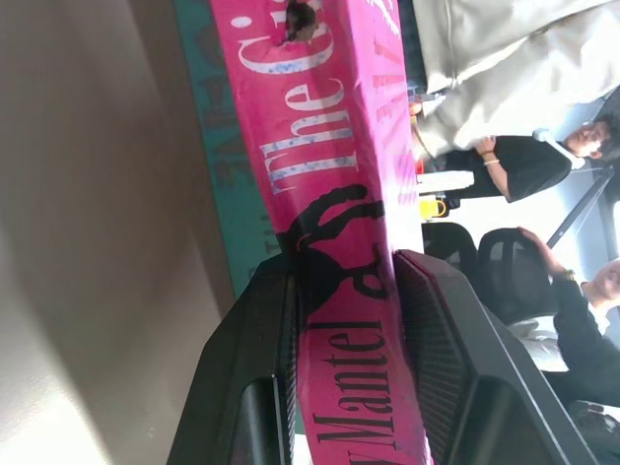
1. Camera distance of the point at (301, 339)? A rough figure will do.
about 9 centimeters
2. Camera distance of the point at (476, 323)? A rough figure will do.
about 6 centimeters
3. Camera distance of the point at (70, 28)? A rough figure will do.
about 9 centimeters
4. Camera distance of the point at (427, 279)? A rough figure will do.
about 8 centimeters
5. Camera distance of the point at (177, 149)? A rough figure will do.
about 12 centimeters
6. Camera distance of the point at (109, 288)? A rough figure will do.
about 9 centimeters
